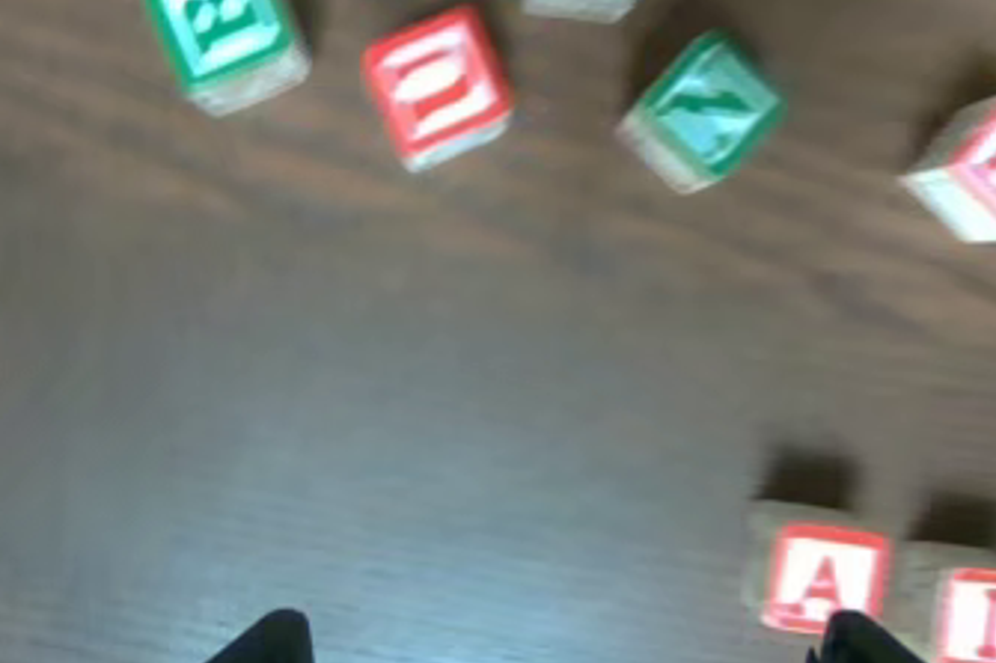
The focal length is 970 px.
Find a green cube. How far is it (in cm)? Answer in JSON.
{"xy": [215, 1], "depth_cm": 24.4}
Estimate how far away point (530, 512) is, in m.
0.286
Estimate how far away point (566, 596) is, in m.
0.288
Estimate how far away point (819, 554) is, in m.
0.263
